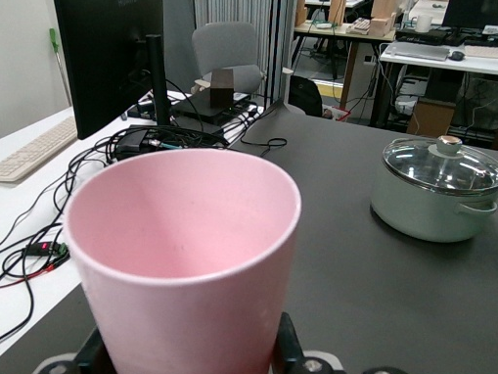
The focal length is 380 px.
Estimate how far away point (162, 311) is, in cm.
9.5
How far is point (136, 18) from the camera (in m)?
0.995
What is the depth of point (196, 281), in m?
0.091
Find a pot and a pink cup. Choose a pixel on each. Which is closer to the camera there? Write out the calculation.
Pot: pixel (438, 185), depth ≈ 72.2 cm
Pink cup: pixel (180, 236), depth ≈ 16.1 cm
Depths: 16.1 < 72.2
Answer: pink cup
